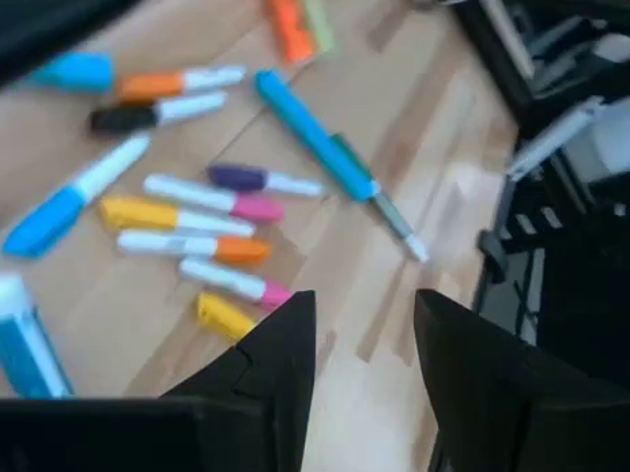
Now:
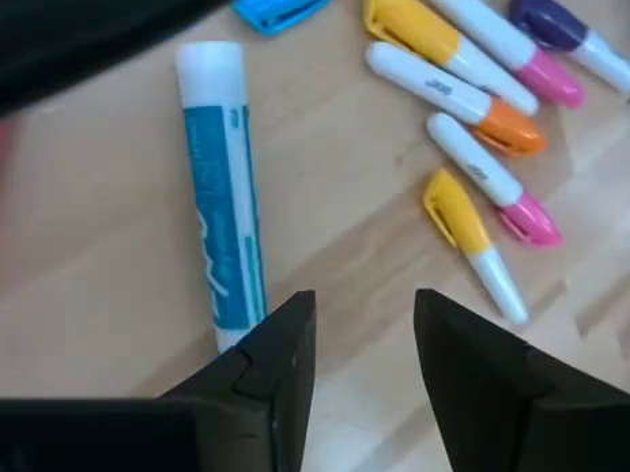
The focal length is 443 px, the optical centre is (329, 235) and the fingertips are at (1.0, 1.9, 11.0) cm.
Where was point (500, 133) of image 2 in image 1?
[233, 256]
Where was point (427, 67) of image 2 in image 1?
[161, 236]
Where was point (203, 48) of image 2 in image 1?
out of view
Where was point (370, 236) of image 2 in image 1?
[165, 359]
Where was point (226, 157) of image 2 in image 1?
[27, 348]
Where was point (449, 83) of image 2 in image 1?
[183, 238]
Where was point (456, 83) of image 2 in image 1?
[187, 237]
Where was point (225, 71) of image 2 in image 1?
[10, 293]
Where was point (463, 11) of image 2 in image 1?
[176, 192]
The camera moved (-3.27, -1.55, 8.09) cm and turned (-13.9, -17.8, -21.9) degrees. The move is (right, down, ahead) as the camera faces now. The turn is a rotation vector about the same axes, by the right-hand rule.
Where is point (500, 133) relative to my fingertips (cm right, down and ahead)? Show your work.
Same point in image 1: (233, 256)
Lens distortion: small
Without the rotation = (233, 256) rotated by (13.9, 17.8, 21.9) degrees = (389, 138)
Disparity in x = 389 − 500 = -111 px
Pixels from centre = 389 − 329 = 60 px
Depth = (focal length × move right − pixels from centre × move ahead) ÷ disparity = (443 × (-3.27) − 60 × 8.09) ÷ (-111) = (-1448.61 − 485.4) ÷ (-111) = -1934.01 ÷ (-111) = 17.4 cm
Right of the camera = (x − centre x) × depth ÷ focal length = (500 − 329) × 17.4 ÷ 443 = 6.7 cm
Down from the camera = (y − centre y) × depth ÷ focal length = (133 − 235) × 17.4 ÷ 443 = -4.0 cm
Offset = (right, down, depth) − fingertips = (6.7, -4.0, 17.4) − (1.0, 1.9, 11.0) = (5.7, -5.9, 6.4) cm
Between the fingers? no
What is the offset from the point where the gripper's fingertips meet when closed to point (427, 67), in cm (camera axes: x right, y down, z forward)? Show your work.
Same point in image 1: (161, 236)
Lens distortion: small
Without the rotation = (161, 236) rotated by (13.9, 17.8, 21.9) degrees = (331, 95)
Disparity in x = 331 − 427 = -96 px
Pixels from centre = 331 − 329 = 2 px
Depth = (focal length × move right − pixels from centre × move ahead) ÷ disparity = (443 × (-3.27) − 2 × 8.09) ÷ (-96) = (-1448.61 − 16.18) ÷ (-96) = -1464.79 ÷ (-96) = 15.3 cm
Right of the camera = (x − centre x) × depth ÷ focal length = (427 − 329) × 15.3 ÷ 443 = 3.4 cm
Down from the camera = (y − centre y) × depth ÷ focal length = (67 − 235) × 15.3 ÷ 443 = -5.8 cm
Offset = (right, down, depth) − fingertips = (3.4, -5.8, 15.3) − (1.0, 1.9, 11.0) = (2.4, -7.7, 4.3) cm
Between the fingers? no
